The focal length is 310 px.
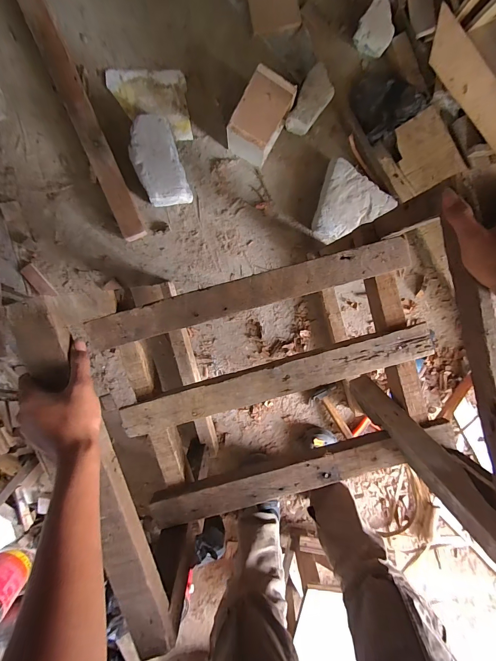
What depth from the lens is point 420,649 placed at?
416 mm

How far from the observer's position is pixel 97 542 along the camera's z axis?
0.961 feet

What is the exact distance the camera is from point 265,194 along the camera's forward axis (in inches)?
34.03

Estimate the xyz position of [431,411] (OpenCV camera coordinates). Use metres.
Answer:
(0.570, 0.252, 0.953)

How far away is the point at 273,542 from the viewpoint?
2.519 ft

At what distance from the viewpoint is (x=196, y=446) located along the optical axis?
2.843ft

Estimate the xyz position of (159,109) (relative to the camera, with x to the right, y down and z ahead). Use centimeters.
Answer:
(-23.4, -58.5, 81.3)

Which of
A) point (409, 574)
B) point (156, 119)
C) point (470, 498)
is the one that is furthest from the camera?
point (409, 574)

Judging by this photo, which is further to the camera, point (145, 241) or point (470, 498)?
point (145, 241)

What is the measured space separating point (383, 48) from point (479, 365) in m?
0.88

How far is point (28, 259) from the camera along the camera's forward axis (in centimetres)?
85.4

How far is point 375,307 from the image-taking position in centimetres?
58.2

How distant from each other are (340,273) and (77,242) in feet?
2.39

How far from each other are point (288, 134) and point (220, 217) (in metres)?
0.29

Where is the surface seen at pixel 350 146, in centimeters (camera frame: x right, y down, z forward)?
(27.5, -49.3, 82.2)

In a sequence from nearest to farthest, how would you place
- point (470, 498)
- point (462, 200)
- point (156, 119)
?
point (462, 200) < point (470, 498) < point (156, 119)

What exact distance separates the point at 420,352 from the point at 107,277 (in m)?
0.79

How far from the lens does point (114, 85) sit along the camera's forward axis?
807 mm

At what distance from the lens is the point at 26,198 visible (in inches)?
32.92

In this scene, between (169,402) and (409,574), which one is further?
(409,574)

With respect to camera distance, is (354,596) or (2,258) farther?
(2,258)

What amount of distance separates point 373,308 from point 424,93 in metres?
0.63

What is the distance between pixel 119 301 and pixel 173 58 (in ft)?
2.34
